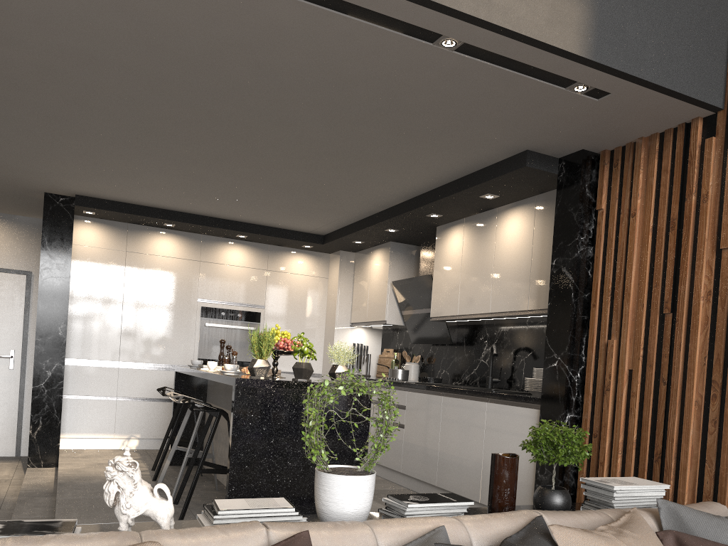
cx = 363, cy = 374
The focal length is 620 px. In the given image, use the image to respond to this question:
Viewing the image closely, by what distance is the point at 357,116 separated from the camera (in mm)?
3433

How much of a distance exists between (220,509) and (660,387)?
2427mm

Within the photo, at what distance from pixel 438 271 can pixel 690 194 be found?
250 cm

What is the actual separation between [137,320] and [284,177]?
2.59m

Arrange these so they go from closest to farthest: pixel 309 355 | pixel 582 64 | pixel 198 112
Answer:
pixel 582 64 < pixel 198 112 < pixel 309 355

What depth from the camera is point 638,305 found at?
3411 mm

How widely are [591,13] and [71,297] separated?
17.1ft

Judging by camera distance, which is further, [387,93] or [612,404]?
[612,404]

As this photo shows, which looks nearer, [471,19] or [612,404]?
[471,19]

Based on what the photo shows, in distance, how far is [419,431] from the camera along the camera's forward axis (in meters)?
5.23

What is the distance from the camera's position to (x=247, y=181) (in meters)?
4.87

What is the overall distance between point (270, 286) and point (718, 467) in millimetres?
5048

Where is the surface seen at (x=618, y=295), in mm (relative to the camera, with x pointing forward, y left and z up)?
(3544, -1448, 450)

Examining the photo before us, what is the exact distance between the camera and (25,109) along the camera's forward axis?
12.0ft

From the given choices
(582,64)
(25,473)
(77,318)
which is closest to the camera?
(582,64)

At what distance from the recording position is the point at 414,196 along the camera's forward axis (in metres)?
4.96

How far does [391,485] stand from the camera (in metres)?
5.44

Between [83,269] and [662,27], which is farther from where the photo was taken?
[83,269]

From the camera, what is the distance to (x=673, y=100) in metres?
2.98

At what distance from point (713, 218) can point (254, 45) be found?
232 centimetres

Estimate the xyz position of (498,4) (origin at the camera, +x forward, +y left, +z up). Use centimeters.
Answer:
(244, -53, 145)

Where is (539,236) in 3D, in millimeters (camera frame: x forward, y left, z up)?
(4283, -1211, 949)

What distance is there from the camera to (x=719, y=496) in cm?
292
